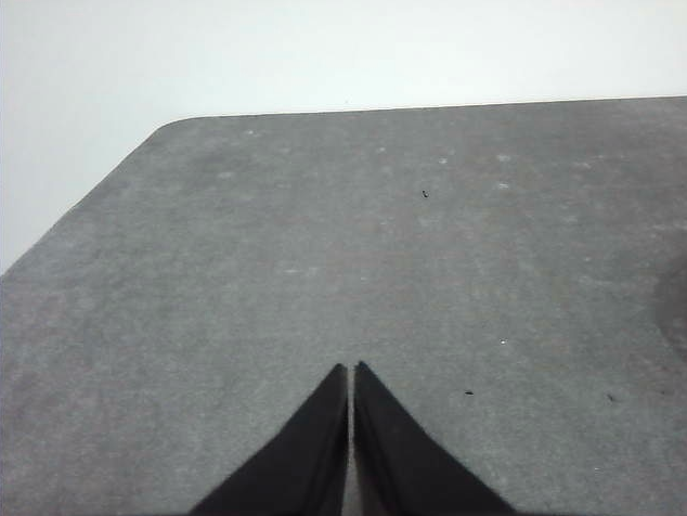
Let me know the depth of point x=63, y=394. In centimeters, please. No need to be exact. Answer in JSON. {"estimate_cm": 28}
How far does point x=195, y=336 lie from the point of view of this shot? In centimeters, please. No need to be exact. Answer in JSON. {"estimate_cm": 31}
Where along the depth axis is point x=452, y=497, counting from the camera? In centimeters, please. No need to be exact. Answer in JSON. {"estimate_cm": 7}
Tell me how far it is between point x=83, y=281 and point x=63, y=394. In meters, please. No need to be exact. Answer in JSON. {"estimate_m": 0.12}
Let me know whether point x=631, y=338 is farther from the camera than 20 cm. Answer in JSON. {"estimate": true}
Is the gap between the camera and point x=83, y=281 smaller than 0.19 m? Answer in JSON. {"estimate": false}
